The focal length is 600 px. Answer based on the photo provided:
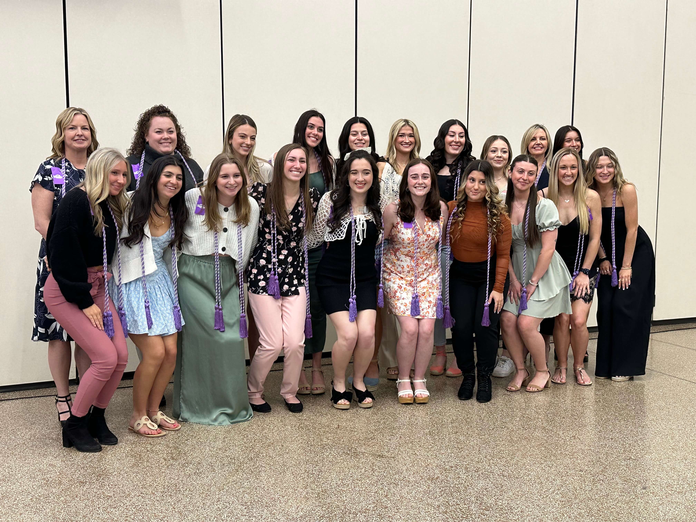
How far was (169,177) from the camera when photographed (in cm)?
319

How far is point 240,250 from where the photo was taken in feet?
11.5

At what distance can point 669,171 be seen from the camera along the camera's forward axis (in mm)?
6059

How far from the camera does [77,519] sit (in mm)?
2406

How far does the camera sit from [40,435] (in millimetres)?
3314

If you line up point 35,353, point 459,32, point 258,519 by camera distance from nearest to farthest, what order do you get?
point 258,519 → point 35,353 → point 459,32

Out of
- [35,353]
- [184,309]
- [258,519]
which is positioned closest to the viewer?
[258,519]

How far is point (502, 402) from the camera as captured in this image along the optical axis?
3.82 meters

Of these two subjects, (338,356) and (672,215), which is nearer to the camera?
(338,356)

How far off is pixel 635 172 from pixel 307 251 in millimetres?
3845

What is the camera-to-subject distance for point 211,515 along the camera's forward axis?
2426 millimetres

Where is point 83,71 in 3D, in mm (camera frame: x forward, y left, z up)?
(4168, 1832, 1312)

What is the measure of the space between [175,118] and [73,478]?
7.10 ft

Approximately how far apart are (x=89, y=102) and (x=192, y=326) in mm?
1906

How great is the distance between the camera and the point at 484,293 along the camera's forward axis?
3.83 metres

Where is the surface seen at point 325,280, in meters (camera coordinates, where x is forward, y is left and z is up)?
(3.69, 0.14, -0.12)

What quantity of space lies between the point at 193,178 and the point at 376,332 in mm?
1569

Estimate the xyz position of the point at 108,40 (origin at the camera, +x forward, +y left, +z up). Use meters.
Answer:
(4.22, 1.68, 1.54)

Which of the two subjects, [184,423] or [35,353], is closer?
[184,423]

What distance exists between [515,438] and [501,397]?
2.30 feet

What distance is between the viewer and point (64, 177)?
334 centimetres

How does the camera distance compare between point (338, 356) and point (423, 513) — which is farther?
point (338, 356)

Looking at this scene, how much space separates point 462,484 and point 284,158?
6.56ft
